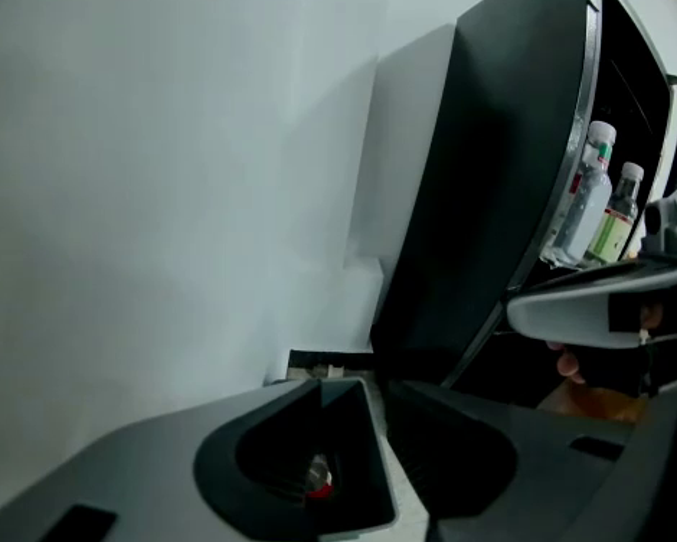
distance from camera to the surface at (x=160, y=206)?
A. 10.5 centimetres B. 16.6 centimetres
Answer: A
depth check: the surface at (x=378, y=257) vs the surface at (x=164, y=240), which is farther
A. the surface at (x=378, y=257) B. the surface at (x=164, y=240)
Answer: A
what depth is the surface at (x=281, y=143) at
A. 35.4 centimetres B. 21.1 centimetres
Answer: A
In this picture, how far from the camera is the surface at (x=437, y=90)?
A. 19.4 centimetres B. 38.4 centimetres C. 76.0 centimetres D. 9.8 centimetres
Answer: B
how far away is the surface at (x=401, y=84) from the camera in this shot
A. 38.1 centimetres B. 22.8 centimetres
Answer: A
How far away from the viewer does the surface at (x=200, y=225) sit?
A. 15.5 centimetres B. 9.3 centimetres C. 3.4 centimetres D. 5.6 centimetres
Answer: A
